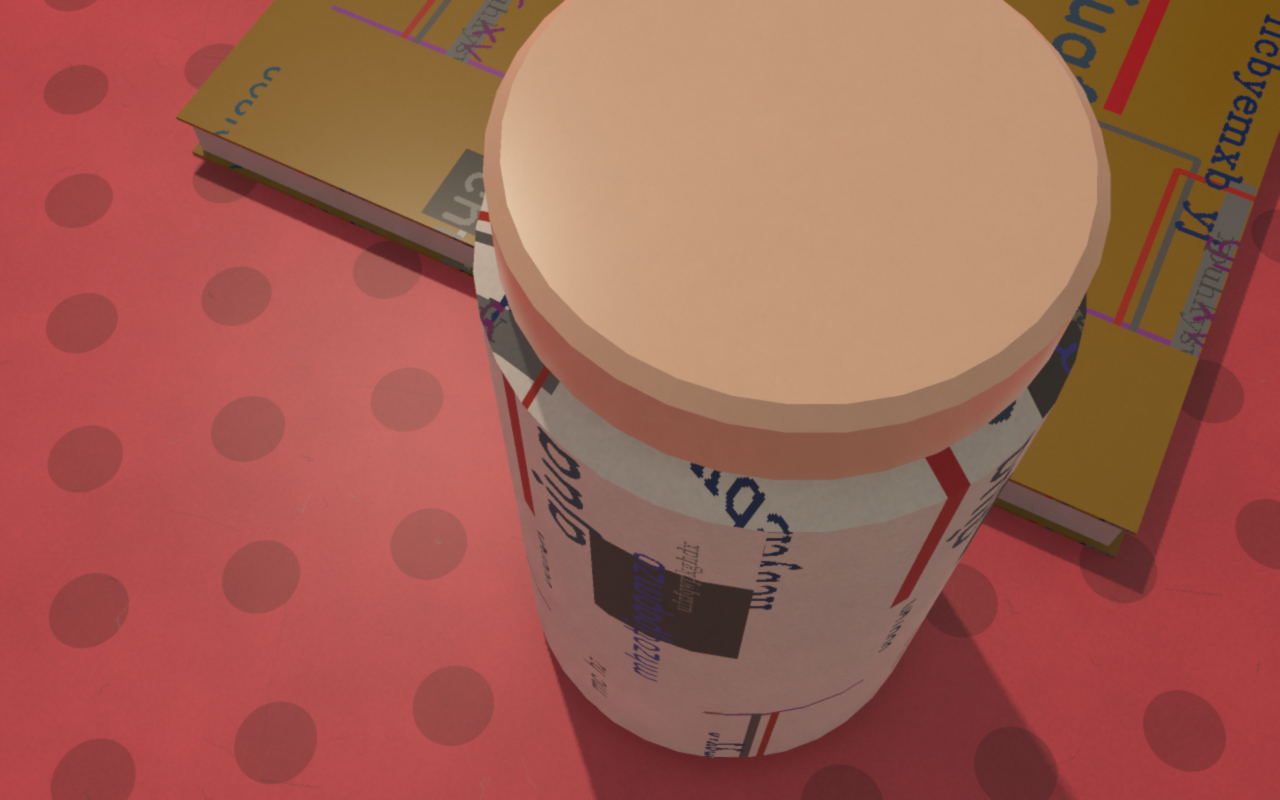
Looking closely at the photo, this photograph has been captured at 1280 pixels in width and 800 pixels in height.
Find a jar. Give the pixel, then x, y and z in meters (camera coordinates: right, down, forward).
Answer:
[773,334], at (0.013, -0.006, 0.130)

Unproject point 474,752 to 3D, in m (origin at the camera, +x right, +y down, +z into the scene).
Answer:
(-0.030, 0.064, 0.241)

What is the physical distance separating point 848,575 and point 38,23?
262 mm

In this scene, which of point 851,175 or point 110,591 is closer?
point 851,175

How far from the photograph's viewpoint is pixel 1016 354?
130 mm

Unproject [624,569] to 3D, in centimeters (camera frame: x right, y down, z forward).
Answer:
(-0.2, 2.1, 16.6)

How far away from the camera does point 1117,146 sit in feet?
0.950

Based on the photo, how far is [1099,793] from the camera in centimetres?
23.9

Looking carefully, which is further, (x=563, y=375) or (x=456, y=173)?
(x=456, y=173)

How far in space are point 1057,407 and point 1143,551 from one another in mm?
33

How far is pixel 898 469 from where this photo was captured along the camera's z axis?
141 mm

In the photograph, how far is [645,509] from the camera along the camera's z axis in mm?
146

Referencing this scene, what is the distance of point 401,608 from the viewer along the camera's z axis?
25.4 centimetres

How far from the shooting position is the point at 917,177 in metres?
0.139

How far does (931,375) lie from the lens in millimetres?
128

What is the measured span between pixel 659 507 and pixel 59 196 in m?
0.211

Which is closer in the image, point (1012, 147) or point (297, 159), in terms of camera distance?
point (1012, 147)
